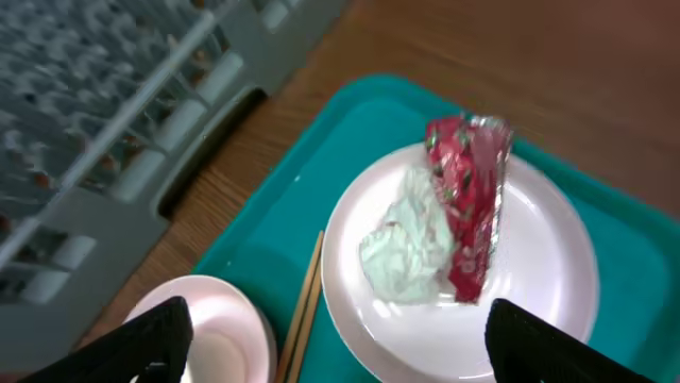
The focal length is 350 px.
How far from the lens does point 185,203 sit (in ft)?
1.084

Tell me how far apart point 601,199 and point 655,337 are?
0.095 m

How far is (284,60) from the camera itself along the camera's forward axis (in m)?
0.340

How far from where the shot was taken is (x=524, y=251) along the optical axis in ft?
0.818

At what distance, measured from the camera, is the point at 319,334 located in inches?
10.51

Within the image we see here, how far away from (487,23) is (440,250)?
234 mm

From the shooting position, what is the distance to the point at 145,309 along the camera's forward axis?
0.254 m

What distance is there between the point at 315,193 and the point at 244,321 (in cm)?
11.9

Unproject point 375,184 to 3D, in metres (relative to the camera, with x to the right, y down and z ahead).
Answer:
(0.031, -0.004, 0.281)

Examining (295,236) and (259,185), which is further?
(259,185)

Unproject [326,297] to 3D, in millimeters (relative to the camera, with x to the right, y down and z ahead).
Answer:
(-8, 79, 254)

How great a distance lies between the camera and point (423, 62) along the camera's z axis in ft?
1.088

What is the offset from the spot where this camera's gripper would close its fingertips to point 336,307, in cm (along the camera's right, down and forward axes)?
(0.0, 5.2, 15.9)

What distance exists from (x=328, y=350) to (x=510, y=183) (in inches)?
7.48

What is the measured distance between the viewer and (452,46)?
33.2cm

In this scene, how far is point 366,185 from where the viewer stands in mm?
280

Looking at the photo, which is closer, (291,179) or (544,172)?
(544,172)

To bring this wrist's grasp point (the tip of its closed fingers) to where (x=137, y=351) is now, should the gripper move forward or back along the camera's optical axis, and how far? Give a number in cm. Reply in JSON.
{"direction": "back", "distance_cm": 2.4}

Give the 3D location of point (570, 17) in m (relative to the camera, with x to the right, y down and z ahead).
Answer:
(0.217, -0.160, 0.317)

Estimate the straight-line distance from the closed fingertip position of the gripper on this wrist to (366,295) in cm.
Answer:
17.4

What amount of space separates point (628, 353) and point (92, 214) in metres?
0.389

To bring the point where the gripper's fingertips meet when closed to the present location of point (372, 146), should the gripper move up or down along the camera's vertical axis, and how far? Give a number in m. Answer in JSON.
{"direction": "up", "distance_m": 0.074}

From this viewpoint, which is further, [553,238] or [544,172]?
[544,172]

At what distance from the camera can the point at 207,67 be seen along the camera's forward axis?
283 mm

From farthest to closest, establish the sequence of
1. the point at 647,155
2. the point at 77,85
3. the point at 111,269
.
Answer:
1. the point at 77,85
2. the point at 111,269
3. the point at 647,155

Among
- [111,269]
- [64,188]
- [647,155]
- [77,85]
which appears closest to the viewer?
[64,188]

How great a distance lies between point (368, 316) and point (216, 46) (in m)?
0.242
